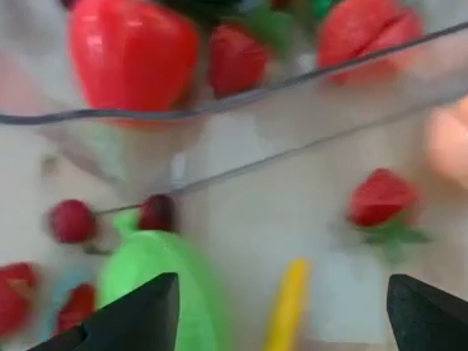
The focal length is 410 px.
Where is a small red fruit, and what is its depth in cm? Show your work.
Position in the image: (73, 220)
Opposite edges: (48, 221), (97, 221)
Size in pixels = 97 − 48 = 49 px
Real size ≈ 2.1 cm
Depth = focal length × real size ÷ size in pixels = 410 × 2.1 ÷ 49 = 17.6 cm
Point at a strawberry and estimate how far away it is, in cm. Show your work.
Position in the image: (239, 56)
Opposite edges: (238, 91), (240, 28)
Size in pixels = √((240 − 238)² + (91 − 28)²) = 63 px
Real size ≈ 2.9 cm
Depth = focal length × real size ÷ size in pixels = 410 × 2.9 ÷ 63 = 18.9 cm
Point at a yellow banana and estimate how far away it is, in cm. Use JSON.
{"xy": [290, 305], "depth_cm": 18.8}
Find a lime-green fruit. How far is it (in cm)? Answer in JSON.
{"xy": [155, 252], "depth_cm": 16.5}
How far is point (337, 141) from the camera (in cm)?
21.5
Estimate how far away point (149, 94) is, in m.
0.182
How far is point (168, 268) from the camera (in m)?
0.160
